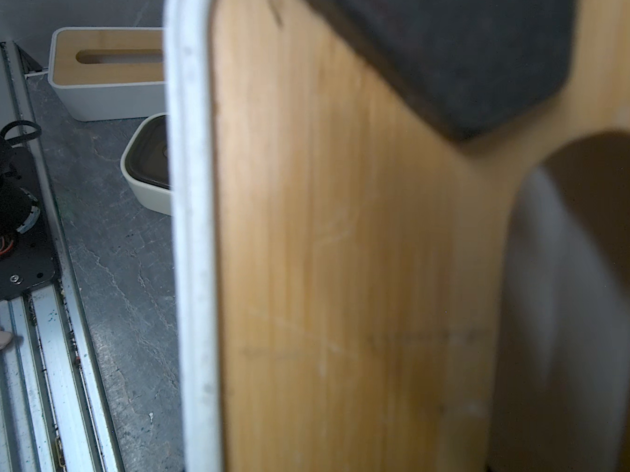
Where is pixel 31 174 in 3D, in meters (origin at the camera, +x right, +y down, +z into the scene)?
(-0.370, -0.077, 0.444)

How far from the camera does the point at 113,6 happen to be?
55.7cm

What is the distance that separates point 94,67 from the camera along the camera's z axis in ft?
1.527

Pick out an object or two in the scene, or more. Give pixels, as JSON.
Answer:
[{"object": "lid", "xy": [346, 234]}]

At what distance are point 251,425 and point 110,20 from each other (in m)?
0.734

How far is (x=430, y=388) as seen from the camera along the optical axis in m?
0.045

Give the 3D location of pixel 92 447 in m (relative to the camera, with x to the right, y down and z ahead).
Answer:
(-0.222, 0.199, 0.345)

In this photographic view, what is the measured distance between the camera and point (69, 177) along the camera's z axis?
459mm

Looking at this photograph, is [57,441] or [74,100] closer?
[57,441]

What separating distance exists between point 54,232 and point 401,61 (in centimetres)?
50.9

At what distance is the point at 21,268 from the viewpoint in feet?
1.289

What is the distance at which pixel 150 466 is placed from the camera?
344 mm

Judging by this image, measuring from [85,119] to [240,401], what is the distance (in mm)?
584

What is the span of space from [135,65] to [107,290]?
30.5 centimetres

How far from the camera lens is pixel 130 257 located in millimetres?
425

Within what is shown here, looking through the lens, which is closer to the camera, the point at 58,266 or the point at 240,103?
the point at 240,103

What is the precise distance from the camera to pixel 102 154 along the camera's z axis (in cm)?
47.9

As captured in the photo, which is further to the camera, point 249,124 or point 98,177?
point 98,177
